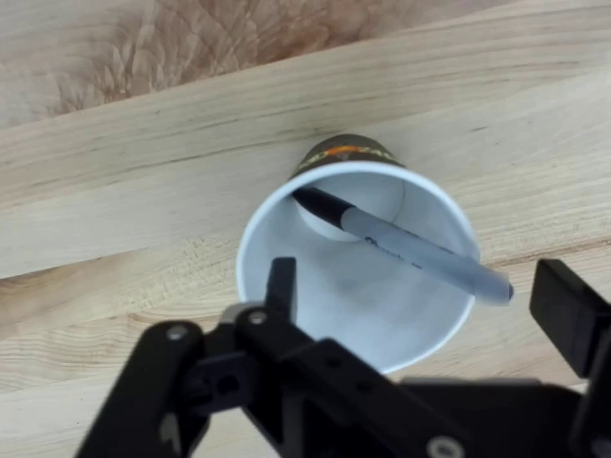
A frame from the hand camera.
checking depth order, the point at (x=412, y=130) or the grey marker pen at (x=403, y=246) nearer the camera?

The grey marker pen at (x=403, y=246) is the nearer one.

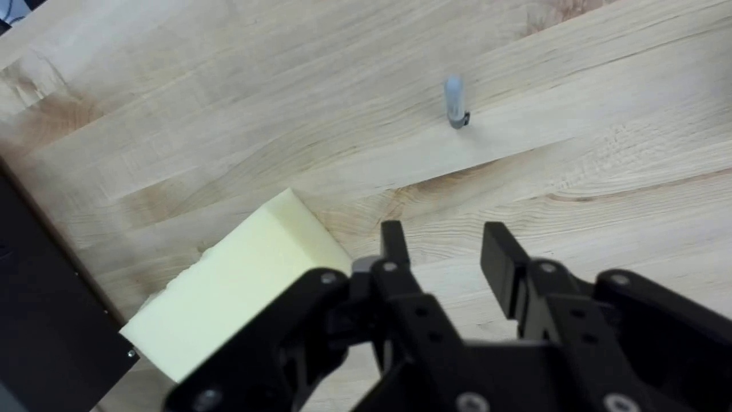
checking depth order, the point at (x=658, y=298) or the point at (x=269, y=237) nearer the camera?

The point at (x=658, y=298) is the nearer one.

